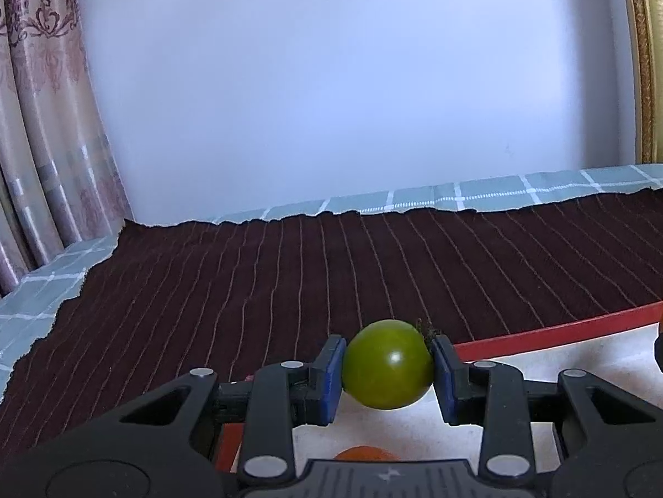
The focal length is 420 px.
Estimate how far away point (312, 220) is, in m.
0.50
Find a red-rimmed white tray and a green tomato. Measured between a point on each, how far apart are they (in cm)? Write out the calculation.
Red-rimmed white tray: at (611, 345), depth ~ 21.3 cm
Green tomato: at (387, 362), depth ~ 12.9 cm
Difference in the image plane ~ 13.3 cm
Depth difference = 21.3 - 12.9 = 8.4 cm
Distance = sqrt(difference in the image plane**2 + depth difference**2) = sqrt(13.3**2 + 8.4**2) = 15.7 cm
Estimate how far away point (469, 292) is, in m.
0.32
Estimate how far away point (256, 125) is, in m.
0.83
